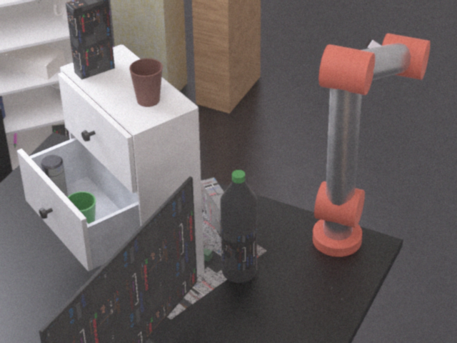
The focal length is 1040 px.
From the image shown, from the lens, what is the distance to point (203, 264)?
8.500ft

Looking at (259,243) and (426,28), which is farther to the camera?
(426,28)

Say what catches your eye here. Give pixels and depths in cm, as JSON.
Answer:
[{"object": "box", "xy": [90, 37], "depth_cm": 233.3}]

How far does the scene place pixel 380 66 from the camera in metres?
2.383

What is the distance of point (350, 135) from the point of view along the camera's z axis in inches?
95.13

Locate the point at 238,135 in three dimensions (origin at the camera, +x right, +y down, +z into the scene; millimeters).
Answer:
(46, -159, 4597)

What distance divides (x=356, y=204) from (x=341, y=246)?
0.132 meters

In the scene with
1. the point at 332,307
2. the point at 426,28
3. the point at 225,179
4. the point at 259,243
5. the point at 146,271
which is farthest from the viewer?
the point at 426,28

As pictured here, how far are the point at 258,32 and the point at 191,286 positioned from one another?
2.517 meters

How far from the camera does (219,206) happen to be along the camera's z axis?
8.720ft

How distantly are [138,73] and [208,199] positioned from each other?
1.714 feet

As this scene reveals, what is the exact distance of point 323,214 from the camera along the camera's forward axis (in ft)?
8.480

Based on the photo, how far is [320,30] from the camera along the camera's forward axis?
527.5 centimetres

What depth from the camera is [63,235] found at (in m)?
2.416

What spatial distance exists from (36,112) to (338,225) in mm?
1853

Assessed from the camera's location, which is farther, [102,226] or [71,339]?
[102,226]

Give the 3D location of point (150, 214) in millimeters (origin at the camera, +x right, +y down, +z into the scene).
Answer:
(-179, 99, 2380)

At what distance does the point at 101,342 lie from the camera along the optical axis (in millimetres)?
2124
